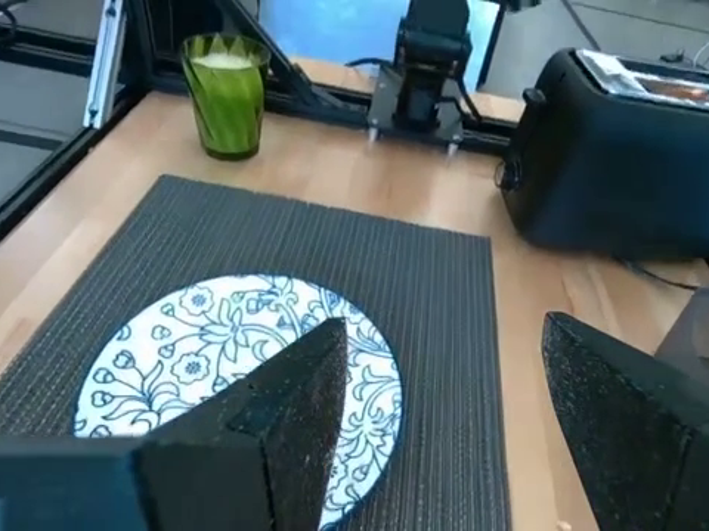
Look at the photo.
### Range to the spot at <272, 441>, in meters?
0.063 m

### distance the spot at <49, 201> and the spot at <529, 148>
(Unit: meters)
0.479 m

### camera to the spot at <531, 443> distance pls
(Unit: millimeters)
351 mm

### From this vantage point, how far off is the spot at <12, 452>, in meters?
0.037 m

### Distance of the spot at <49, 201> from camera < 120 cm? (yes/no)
yes

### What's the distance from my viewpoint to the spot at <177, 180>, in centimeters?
52.0 cm

